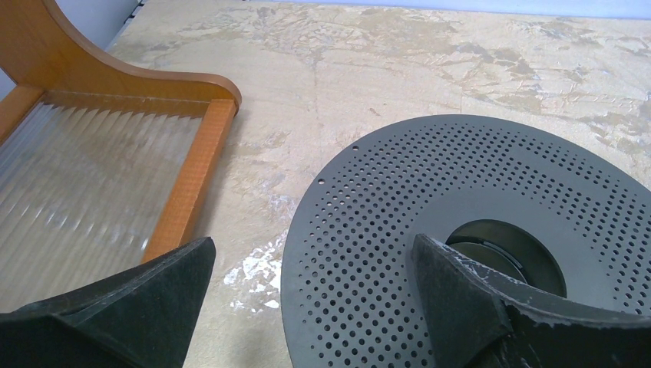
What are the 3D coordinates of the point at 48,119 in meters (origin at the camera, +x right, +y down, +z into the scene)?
(-0.245, -0.058, 0.284)

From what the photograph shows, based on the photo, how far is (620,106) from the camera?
0.306 m

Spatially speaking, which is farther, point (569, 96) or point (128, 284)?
point (569, 96)

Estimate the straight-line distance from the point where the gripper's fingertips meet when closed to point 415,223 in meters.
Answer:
0.051

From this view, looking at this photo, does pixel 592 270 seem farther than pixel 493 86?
No

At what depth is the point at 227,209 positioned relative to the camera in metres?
0.239

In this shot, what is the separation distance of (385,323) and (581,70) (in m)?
0.357

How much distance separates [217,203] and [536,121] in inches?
11.08

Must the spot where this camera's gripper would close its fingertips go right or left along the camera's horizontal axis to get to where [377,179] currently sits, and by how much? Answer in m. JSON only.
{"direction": "right", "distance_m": 0.032}

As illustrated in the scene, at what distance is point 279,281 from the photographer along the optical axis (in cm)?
20.9

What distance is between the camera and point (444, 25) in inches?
15.02

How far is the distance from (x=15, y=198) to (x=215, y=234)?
0.502ft

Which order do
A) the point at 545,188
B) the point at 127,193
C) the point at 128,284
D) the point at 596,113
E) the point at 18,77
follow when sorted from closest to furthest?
the point at 128,284
the point at 545,188
the point at 127,193
the point at 18,77
the point at 596,113

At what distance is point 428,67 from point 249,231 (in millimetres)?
245

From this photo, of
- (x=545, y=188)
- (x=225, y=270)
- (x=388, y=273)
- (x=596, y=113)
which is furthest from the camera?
(x=596, y=113)

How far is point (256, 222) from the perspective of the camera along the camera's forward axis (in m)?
0.233

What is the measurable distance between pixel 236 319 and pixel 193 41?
11.99 inches

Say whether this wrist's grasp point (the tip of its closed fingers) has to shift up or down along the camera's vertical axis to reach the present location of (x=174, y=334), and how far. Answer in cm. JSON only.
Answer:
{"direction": "down", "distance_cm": 2.4}

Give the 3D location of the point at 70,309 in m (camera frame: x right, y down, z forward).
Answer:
(-0.055, 0.026, 0.069)

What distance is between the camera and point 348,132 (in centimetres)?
28.4

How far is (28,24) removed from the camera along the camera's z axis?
0.753 feet

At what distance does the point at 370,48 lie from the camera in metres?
0.353

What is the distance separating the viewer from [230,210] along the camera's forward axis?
23.8 cm

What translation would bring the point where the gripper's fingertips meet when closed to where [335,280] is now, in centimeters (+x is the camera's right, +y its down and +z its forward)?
(1.0, 1.5, -0.6)

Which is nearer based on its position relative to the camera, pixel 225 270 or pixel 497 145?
pixel 497 145

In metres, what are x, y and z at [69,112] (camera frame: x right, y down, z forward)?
(-0.231, -0.066, 0.289)

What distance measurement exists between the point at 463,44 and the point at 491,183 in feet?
0.829
